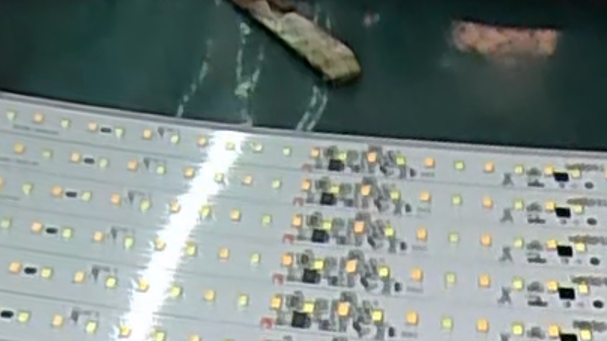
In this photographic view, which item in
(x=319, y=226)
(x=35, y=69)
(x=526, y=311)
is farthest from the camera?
(x=35, y=69)

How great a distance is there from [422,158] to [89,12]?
6.93 inches

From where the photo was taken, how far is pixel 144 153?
0.330 m

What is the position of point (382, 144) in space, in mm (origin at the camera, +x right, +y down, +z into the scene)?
(28, -9, 329)

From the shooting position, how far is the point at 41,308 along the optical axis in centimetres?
27.6

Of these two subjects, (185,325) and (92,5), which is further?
(92,5)

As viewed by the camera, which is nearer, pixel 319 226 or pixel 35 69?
pixel 319 226

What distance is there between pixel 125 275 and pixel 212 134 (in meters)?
0.071

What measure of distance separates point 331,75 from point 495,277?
0.121m

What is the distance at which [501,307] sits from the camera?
0.271 metres

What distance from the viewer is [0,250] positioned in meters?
0.293

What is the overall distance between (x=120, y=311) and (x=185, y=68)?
140 millimetres

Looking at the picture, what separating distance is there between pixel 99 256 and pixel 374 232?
0.086 metres

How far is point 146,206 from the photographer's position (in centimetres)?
31.2

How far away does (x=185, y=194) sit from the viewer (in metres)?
0.313

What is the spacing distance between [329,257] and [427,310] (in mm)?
36

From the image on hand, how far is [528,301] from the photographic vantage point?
0.895 ft

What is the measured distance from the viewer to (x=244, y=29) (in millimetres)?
400

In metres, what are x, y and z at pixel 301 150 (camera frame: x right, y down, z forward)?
(-0.001, -0.007, 0.329)

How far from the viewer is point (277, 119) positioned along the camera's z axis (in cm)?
34.5

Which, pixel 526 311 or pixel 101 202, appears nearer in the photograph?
pixel 526 311

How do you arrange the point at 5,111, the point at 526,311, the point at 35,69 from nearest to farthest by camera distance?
the point at 526,311
the point at 5,111
the point at 35,69

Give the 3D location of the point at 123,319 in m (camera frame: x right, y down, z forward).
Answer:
(-0.052, 0.043, 0.273)
